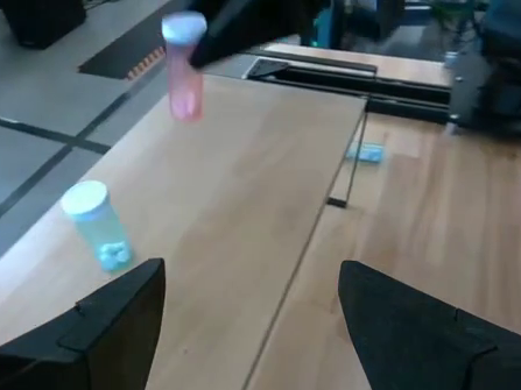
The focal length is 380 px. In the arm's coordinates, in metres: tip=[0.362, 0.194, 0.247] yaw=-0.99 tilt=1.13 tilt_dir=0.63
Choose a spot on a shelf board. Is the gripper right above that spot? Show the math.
Shelf board: pixel (234, 210)
Going straight down, the gripper lands: below the image
Error right in the image ≈ -0.015 m
Error up in the image ≈ 0.133 m
Image right, in the arm's axes = (cos(yaw), sin(yaw)) = (cos(-0.99), sin(-0.99)) = (0.549, -0.836)
Image up, in the arm's axes = (-sin(yaw), cos(yaw)) = (0.836, 0.549)
Move = error right × image right + error up × image up = -0.015 × (0.549, -0.836) + 0.133 × (0.836, 0.549) = (0.103, 0.086) m
Goal = tip + move = (0.362, 0.194) + (0.103, 0.086) = (0.465, 0.280) m
Length of the move = √(0.103² + 0.086²) = 0.134 m
Lined up (within 0.02 m)? 0.134 ≥ 0.02, so no
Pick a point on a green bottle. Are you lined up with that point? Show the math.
Green bottle: pixel (98, 224)
Going straight down, the gripper lands: below the image
Error right in the image ≈ -0.092 m
Error up in the image ≈ 0.086 m
Image right, in the arm's axes = (cos(yaw), sin(yaw)) = (cos(-0.99), sin(-0.99)) = (0.549, -0.836)
Image up, in the arm's axes = (-sin(yaw), cos(yaw)) = (0.836, 0.549)
Move = error right × image right + error up × image up = -0.092 × (0.549, -0.836) + 0.086 × (0.836, 0.549) = (0.021, 0.124) m
Goal = tip + move = (0.362, 0.194) + (0.021, 0.124) = (0.383, 0.318) m
Length of the move = √(0.021² + 0.124²) = 0.126 m
Lined up (within 0.02 m)? 0.126 ≥ 0.02, so no
